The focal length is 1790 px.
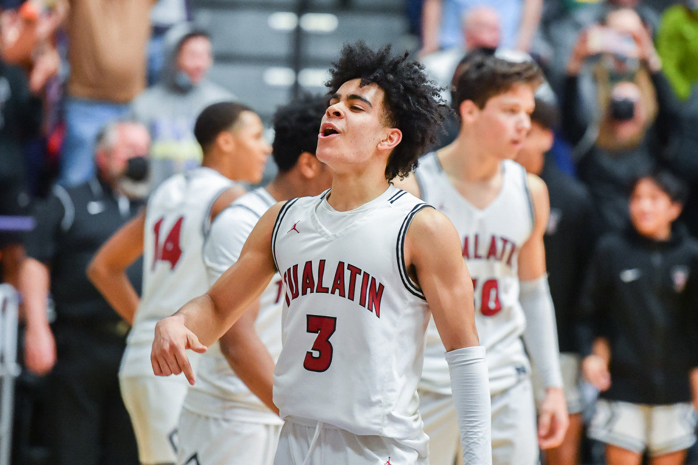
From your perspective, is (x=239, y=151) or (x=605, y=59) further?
(x=605, y=59)

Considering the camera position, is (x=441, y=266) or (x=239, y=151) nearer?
(x=441, y=266)

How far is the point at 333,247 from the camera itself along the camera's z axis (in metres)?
5.27

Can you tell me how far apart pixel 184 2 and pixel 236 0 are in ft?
5.90

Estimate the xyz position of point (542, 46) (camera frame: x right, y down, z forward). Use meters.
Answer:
(1.82, -1.75, 16.78)

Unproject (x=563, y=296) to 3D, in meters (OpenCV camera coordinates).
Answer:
(1.50, 0.45, 12.51)

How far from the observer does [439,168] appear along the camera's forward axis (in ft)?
26.3

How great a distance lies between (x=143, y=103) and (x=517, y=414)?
26.2 ft

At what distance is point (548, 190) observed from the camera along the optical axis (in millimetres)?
12523

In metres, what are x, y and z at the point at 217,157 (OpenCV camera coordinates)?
(-0.62, -0.36, 8.50)

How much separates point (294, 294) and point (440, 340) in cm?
232

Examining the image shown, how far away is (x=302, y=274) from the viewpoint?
5.32m

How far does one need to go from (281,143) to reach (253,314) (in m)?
1.20

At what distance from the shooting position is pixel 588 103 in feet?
50.0

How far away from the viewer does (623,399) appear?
1194cm

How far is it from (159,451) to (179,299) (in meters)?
0.91

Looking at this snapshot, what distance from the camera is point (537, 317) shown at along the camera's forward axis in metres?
8.06

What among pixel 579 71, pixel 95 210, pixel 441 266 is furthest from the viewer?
pixel 579 71

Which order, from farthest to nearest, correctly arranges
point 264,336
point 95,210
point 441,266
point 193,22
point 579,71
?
point 193,22 > point 579,71 > point 95,210 > point 264,336 > point 441,266

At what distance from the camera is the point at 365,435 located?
5.17 metres

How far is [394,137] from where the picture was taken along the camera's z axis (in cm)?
547

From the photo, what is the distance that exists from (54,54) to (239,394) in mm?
9815
